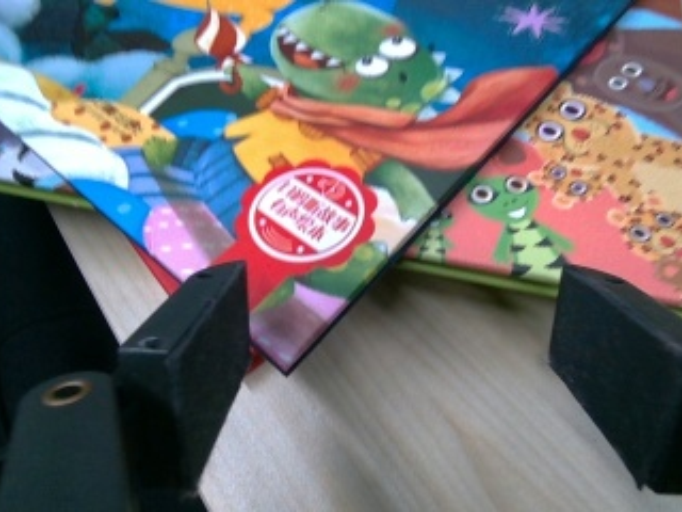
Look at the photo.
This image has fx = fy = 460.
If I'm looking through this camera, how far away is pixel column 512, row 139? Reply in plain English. Pixel column 512, row 139 lies at roughly 142 millimetres from the camera.
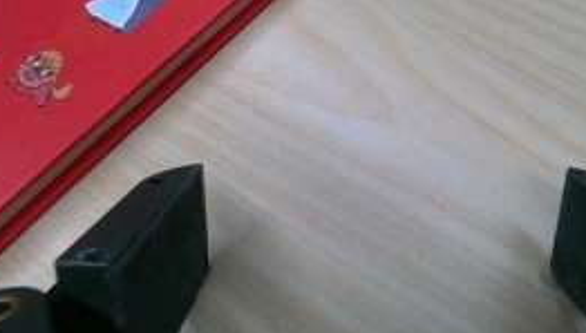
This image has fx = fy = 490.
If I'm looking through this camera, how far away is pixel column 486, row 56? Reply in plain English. Pixel column 486, row 56 lies at roughly 126 millimetres from the camera.
